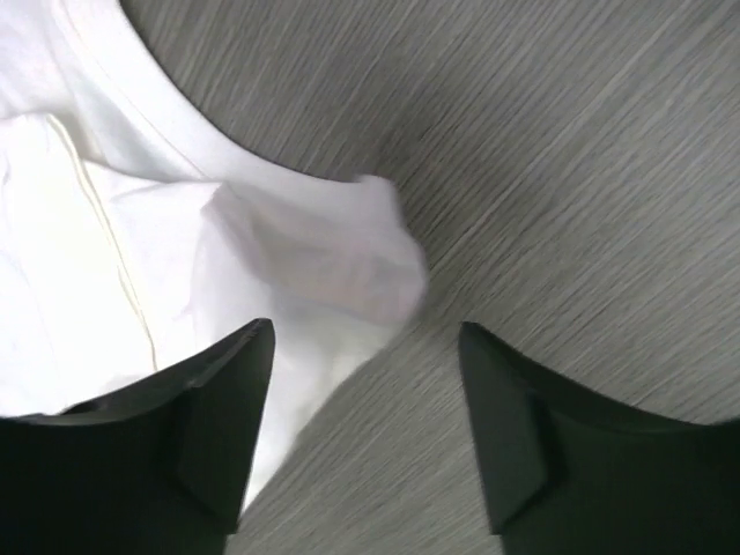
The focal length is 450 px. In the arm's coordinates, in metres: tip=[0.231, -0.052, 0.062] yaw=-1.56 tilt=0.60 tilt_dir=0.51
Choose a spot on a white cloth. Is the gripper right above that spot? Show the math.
White cloth: pixel (150, 236)
Going straight down, the gripper lands at: (399, 283)
Offset right in the image ≈ -0.125 m
Offset up in the image ≈ 0.009 m
Image right, in the arm's axes = (cos(yaw), sin(yaw)) = (cos(-1.56), sin(-1.56)) = (0.011, -1.000)
Image up, in the arm's axes = (-sin(yaw), cos(yaw)) = (1.000, 0.011)
Move = offset right × image right + offset up × image up = -0.125 × (0.011, -1.000) + 0.009 × (1.000, 0.011) = (0.008, 0.125) m
New position = tip + move = (0.231, -0.052) + (0.008, 0.125) = (0.239, 0.073) m
Length of the move = √(0.008² + 0.125²) = 0.125 m
Lined up (within 0.02 m)? 0.125 ≥ 0.02, so no
